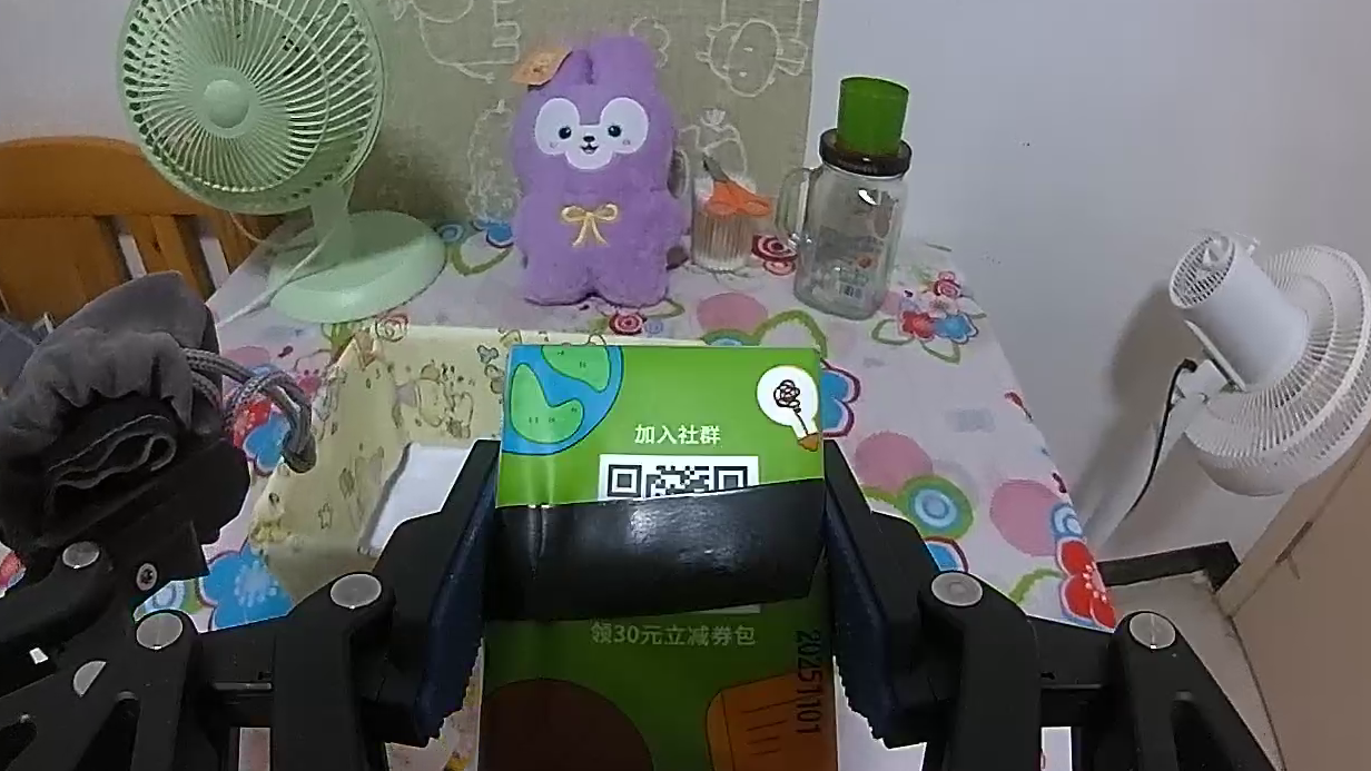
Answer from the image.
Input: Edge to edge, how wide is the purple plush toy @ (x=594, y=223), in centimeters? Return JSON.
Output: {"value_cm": 12.6}
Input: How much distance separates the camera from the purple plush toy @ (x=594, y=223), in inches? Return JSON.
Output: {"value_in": 21.0}
